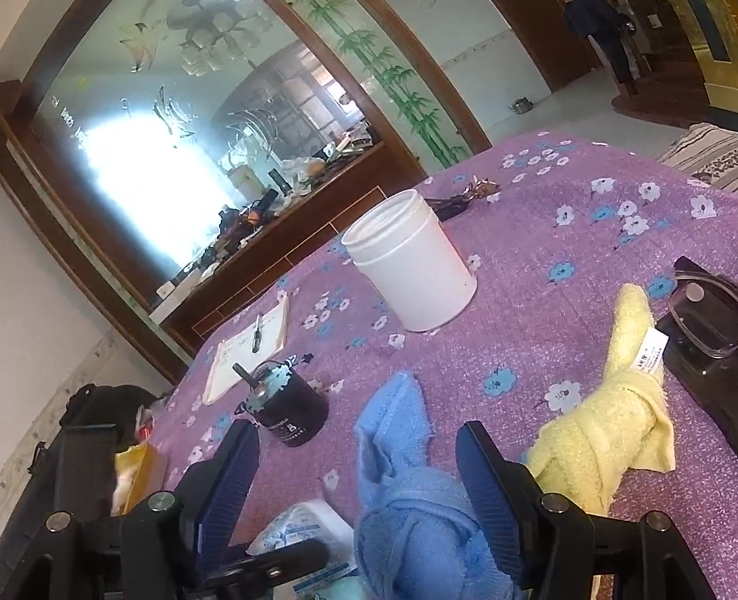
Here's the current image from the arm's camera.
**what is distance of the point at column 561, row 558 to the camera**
Roughly 2.1 in from the viewpoint.

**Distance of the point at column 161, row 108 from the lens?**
It's roughly 48.6 in from the lens.

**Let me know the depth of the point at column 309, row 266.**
It's 28.4 in away.

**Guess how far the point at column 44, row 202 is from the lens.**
The camera is 53.9 in from the point at column 44, row 202.

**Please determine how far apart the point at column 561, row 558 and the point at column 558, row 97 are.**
Around 191.4 in, point to point.

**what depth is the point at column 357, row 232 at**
Roughly 13.9 in.

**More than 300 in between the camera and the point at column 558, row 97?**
Nope.

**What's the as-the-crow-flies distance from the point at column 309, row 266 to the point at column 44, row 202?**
Roughly 68.7 in in a straight line.

